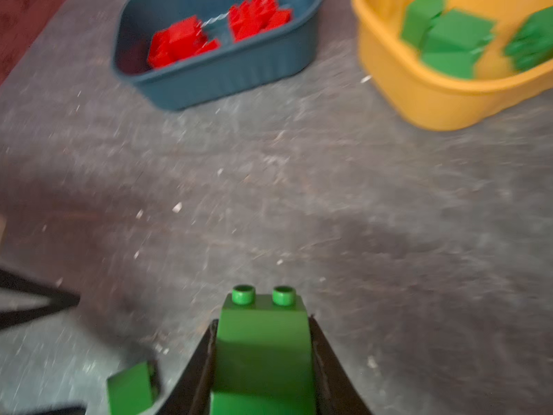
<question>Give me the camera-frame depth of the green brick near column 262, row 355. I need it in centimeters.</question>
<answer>7.7</answer>
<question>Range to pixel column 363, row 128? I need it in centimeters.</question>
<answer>23.8</answer>
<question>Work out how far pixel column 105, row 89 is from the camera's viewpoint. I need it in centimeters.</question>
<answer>33.9</answer>
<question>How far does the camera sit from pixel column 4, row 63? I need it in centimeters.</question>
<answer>44.1</answer>
